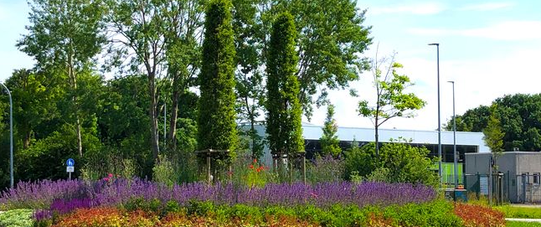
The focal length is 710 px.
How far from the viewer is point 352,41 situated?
39.2m

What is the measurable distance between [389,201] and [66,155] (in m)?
34.4

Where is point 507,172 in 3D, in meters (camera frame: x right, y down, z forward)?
(15.03, 3.73, 45.65)

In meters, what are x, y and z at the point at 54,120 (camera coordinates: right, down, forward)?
(-17.14, 0.53, 56.44)

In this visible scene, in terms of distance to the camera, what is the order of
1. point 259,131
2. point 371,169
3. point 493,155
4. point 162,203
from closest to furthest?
1. point 162,203
2. point 371,169
3. point 493,155
4. point 259,131

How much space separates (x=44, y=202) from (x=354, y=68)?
932 inches

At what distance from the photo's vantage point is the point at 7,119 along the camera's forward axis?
5621cm

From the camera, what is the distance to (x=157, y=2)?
126 feet

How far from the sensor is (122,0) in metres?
39.1

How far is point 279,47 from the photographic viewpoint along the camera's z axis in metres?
23.0

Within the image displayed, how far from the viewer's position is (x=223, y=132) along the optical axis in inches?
832

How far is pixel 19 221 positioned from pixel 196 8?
23445 millimetres

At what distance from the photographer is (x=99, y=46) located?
39.6 metres

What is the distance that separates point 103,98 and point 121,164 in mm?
14461

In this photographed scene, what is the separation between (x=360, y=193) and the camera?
1794 centimetres

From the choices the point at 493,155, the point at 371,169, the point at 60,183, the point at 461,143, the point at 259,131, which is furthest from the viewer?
the point at 461,143

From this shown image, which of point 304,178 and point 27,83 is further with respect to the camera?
point 27,83

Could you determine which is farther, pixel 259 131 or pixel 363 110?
pixel 259 131

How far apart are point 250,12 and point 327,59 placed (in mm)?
4836

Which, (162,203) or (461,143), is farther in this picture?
(461,143)

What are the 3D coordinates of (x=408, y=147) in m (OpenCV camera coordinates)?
(4.97, 1.21, 25.84)

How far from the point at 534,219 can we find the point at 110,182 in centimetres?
1575

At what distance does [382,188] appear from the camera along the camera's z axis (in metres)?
18.5
